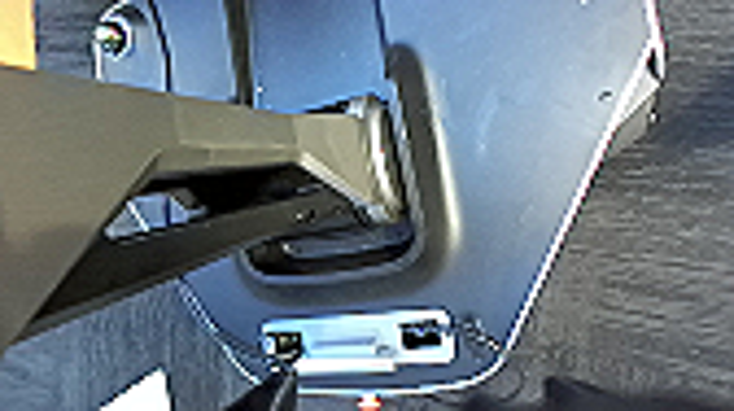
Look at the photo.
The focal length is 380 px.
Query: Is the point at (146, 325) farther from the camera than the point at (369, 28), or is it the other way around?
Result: Checking the point at (146, 325) against the point at (369, 28), the farther from the camera turns out to be the point at (146, 325).
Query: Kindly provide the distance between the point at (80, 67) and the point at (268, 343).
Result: The point at (80, 67) and the point at (268, 343) sit about 88.2 centimeters from each other.
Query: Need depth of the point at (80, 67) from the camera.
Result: From where the picture was taken, the point at (80, 67) is about 92.1 centimeters away.
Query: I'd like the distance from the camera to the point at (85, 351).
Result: The depth at the point at (85, 351) is 116.1 centimeters.
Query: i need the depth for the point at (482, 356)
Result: The depth of the point at (482, 356) is 39.2 centimeters.
